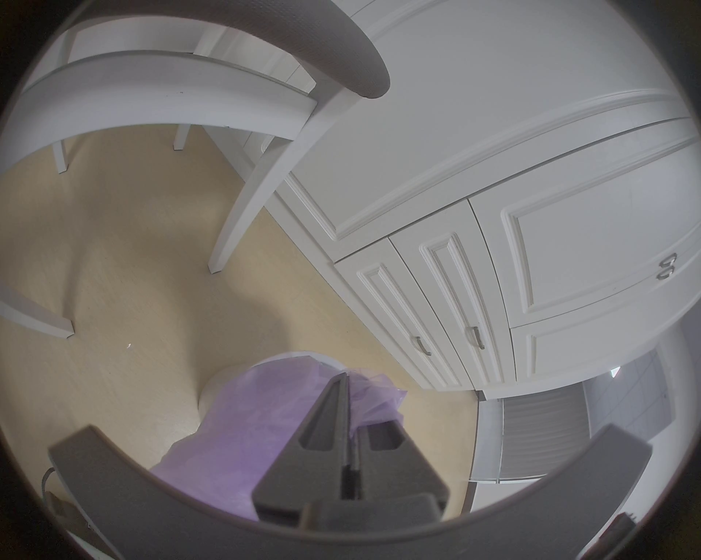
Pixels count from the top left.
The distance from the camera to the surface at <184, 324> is 286 mm.
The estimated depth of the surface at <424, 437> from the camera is 746 mm.
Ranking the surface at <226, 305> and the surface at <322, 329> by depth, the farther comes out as the surface at <322, 329>.
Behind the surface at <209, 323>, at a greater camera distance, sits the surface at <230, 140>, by 67 mm.
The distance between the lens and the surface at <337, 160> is 343 mm.
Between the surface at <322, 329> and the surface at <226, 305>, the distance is 267 mm.
